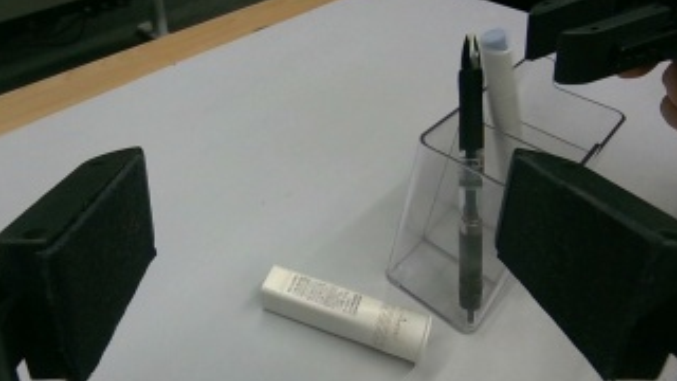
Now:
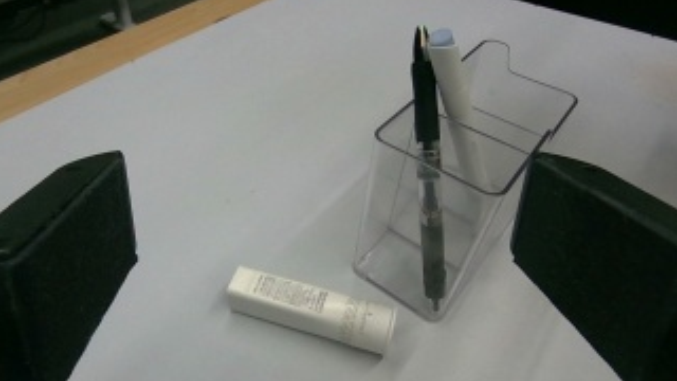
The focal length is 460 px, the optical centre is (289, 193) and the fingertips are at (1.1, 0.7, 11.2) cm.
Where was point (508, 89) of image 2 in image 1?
[553, 105]
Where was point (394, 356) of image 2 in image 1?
[427, 365]
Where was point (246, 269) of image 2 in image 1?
[280, 269]
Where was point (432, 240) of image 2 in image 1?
[470, 249]
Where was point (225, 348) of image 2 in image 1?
[255, 346]
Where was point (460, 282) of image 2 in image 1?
[496, 295]
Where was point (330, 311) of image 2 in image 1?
[364, 315]
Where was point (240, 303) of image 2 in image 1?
[273, 302]
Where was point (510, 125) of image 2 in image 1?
[556, 140]
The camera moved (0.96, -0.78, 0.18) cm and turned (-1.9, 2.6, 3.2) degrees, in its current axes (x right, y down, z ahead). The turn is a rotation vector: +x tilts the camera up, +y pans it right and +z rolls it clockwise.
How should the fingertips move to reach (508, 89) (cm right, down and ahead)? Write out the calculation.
Match in image 1: (553, 105)
Lens distortion: small
Corrected for the turn = (553, 105) rotated by (1.9, -2.6, -3.2) degrees = (522, 78)
Disparity in x = 522 - 508 = 14 px
Pixels from centre = 522 - 289 = 233 px
Depth = (focal length · move right - pixels from centre · move ahead) / disparity = (460 · 0.96 - 233 · 0.18) / 14 = (441.6 - 41.94) / 14 = 399.66 / 14 = 28.5 cm
Right of the camera = (x - centre x) · depth / focal length = (508 - 289) · 28.5 / 460 = 13.6 cm
Down from the camera = (y - centre y) · depth / focal length = (89 - 193) · 28.5 / 460 = -6.4 cm
From the fingertips = (right, down, depth) - fingertips = (13.6, -6.4, 28.5) - (1.1, 0.7, 11.2) = (12.5, -7.1, 17.3) cm
Between the fingers? no
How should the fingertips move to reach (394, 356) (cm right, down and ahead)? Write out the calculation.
Match in image 1: (427, 365)
Lens distortion: small
Corrected for the turn = (427, 365) rotated by (1.9, -2.6, -3.2) degrees = (412, 339)
Disparity in x = 412 - 394 = 18 px
Pixels from centre = 412 - 289 = 123 px
Depth = (focal length · move right - pixels from centre · move ahead) / disparity = (460 · 0.96 - 123 · 0.18) / 18 = (441.6 - 22.14) / 18 = 419.46 / 18 = 23.3 cm
Right of the camera = (x - centre x) · depth / focal length = (394 - 289) · 23.3 / 460 = 5.3 cm
Down from the camera = (y - centre y) · depth / focal length = (356 - 193) · 23.3 / 460 = 8.3 cm
From the fingertips = (right, down, depth) - fingertips = (5.3, 8.3, 23.3) - (1.1, 0.7, 11.2) = (4.2, 7.6, 12.1) cm
Between the fingers? no
